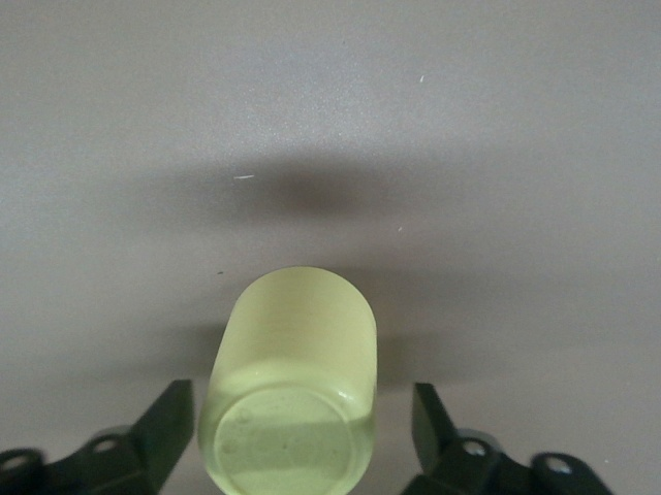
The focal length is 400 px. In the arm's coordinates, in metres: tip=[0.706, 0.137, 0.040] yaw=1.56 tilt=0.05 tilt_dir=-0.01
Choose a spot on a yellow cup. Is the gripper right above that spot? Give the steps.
Yellow cup: at (293, 387)
Going straight down, the gripper lands at: (306, 394)
Error right in the image: about -0.001 m
Error up in the image: about 0.025 m
Image right, in the arm's axes = (cos(yaw), sin(yaw)) = (cos(1.56), sin(1.56)) = (0.011, 1.000)
Image up, in the arm's axes = (-sin(yaw), cos(yaw)) = (-1.000, 0.011)
Move = error right * image right + error up * image up = -0.001 * (0.011, 1.000) + 0.025 * (-1.000, 0.011) = (-0.025, -0.001) m
Target = tip + move = (0.706, 0.137) + (-0.025, -0.001) = (0.681, 0.136) m
Length of the move = sqrt((-0.025)^2 + (-0.001)^2) = 0.025 m
Lined up (within 0.02 m)? 0.025 >= 0.02, so no
